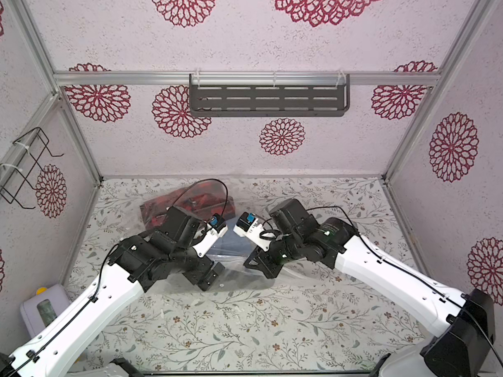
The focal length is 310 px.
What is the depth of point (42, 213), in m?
0.934
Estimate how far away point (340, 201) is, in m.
1.165
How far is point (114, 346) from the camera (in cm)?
83.3
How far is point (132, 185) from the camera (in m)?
1.220
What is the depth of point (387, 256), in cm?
50.2
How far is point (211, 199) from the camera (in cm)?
112.7
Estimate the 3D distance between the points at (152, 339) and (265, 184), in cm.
68.7
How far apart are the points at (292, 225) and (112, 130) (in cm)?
80.8
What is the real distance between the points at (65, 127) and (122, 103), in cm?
21.8
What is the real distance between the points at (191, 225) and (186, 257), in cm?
7.9
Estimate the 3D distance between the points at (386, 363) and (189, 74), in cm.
89.1
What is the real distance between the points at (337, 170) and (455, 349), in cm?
93.1
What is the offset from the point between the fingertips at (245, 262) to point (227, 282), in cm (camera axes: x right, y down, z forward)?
-4.4, 5.8, 4.3
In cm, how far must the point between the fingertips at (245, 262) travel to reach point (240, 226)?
12.5
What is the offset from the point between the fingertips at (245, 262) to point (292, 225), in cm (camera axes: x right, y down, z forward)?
8.3, -10.1, -15.6
